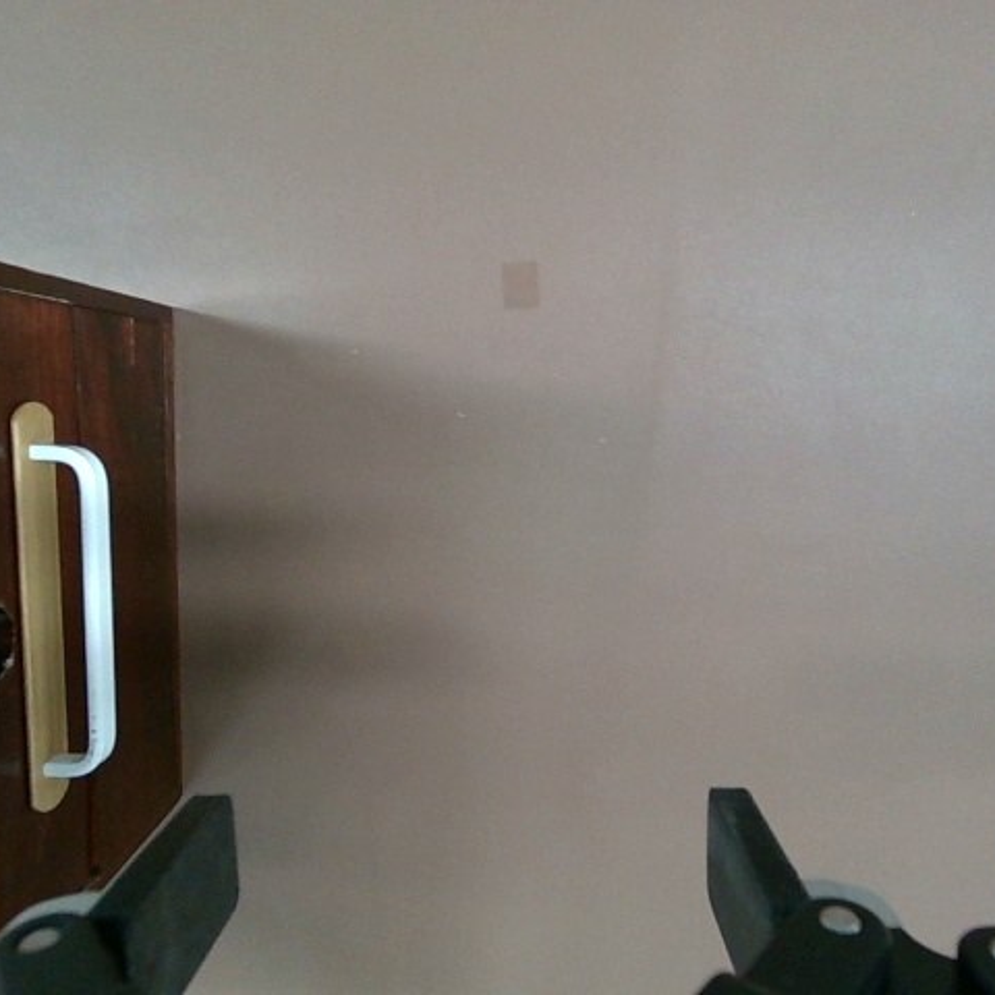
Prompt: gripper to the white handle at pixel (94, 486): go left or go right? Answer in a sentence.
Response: Relative to the end effector, the white handle at pixel (94, 486) falls on the left.

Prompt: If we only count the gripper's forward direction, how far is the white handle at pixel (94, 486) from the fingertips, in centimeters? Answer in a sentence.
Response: The fingertips would come level with the white handle at pixel (94, 486) after a forward move of 27.0 cm.

